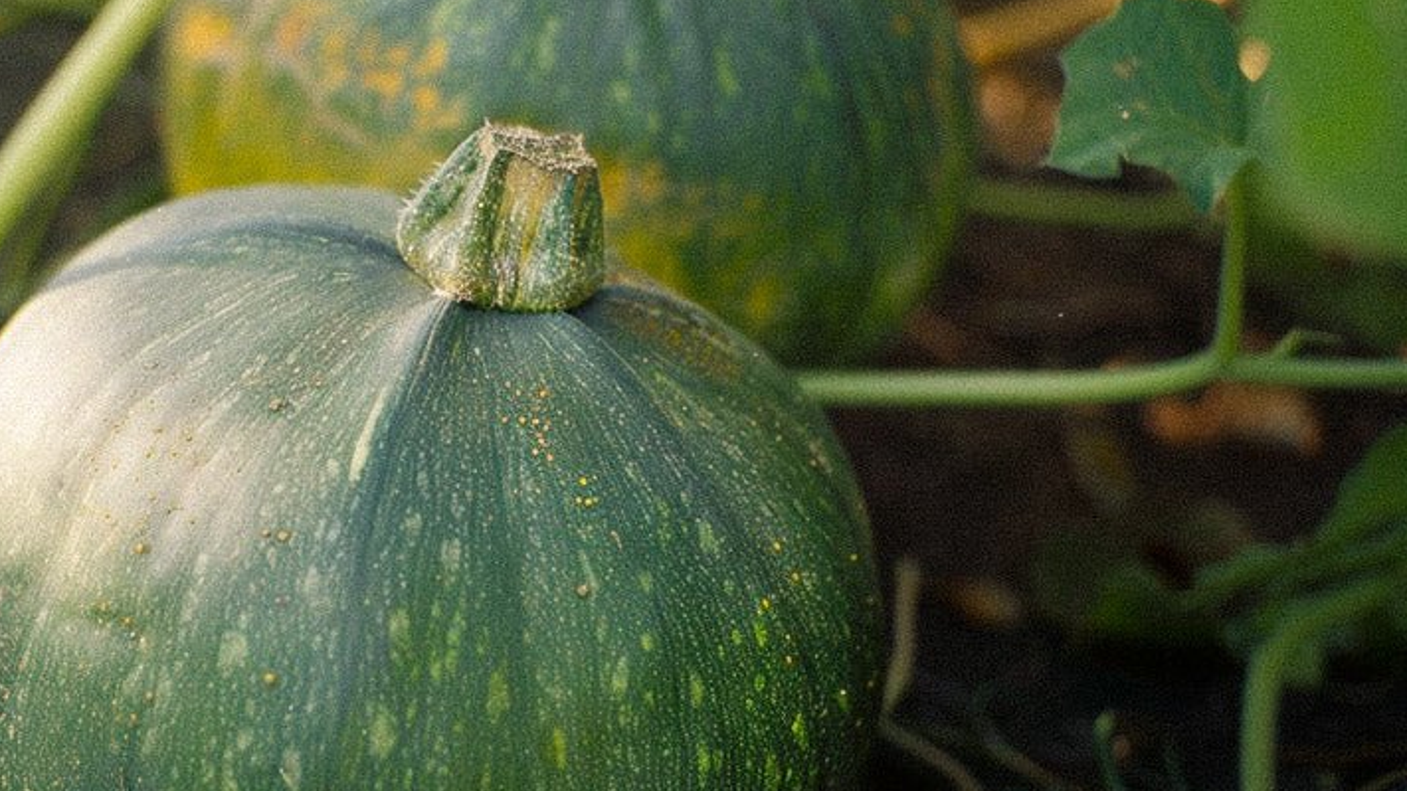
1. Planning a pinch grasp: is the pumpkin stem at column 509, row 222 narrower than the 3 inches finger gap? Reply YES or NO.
YES
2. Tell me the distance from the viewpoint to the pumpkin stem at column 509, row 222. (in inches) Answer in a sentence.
Its depth is about 26.0 inches.
